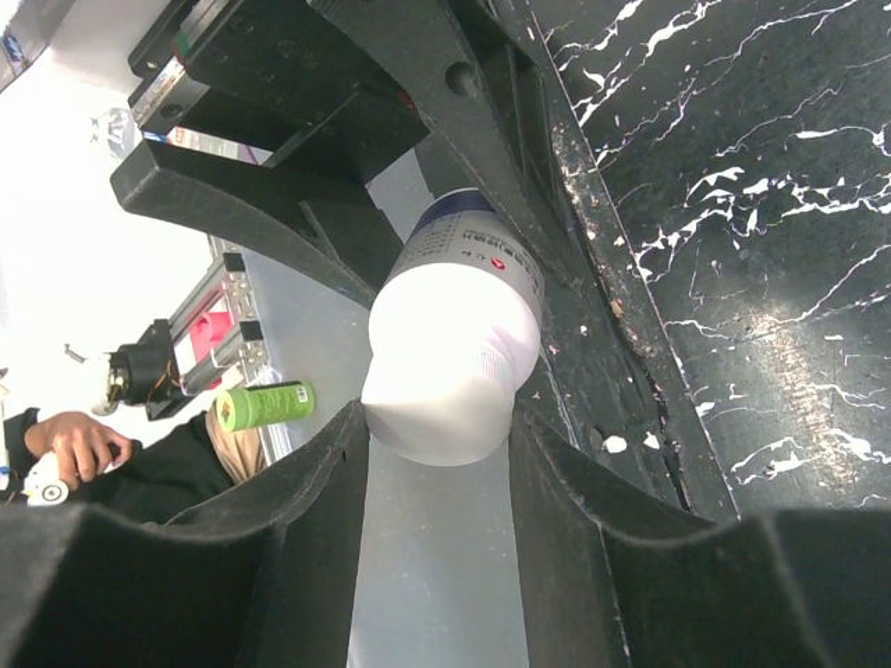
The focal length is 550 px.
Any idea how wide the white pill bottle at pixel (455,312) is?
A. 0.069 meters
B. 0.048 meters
B
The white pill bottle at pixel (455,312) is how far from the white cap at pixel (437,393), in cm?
2.3 centimeters.
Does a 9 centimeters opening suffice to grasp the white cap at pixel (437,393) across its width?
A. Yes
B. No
A
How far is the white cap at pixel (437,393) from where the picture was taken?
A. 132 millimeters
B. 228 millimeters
A
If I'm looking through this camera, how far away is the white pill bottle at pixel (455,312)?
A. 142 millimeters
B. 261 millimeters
A
